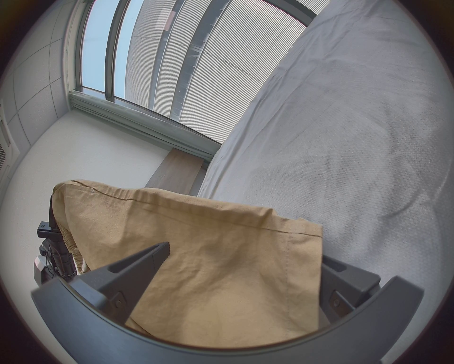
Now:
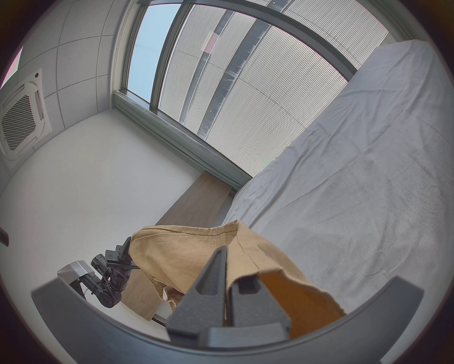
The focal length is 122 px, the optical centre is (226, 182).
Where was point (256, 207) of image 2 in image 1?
[221, 169]
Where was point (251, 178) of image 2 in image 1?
[221, 145]
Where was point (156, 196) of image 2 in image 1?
[126, 185]
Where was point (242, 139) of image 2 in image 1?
[203, 105]
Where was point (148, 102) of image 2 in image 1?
[103, 91]
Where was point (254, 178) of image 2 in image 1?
[223, 143]
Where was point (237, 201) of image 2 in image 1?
[209, 172]
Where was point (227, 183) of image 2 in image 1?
[198, 156]
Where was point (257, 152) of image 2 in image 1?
[223, 116]
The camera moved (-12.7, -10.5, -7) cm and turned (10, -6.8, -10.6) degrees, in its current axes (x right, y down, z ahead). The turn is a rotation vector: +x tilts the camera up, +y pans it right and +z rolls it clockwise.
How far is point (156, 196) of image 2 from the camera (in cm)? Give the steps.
In image 1: (126, 185)
Lens distortion: too large to triangulate
Depth ≈ 110.2 cm
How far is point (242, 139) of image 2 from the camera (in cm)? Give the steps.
In image 1: (203, 105)
Lens distortion: too large to triangulate
Depth ≈ 122.5 cm
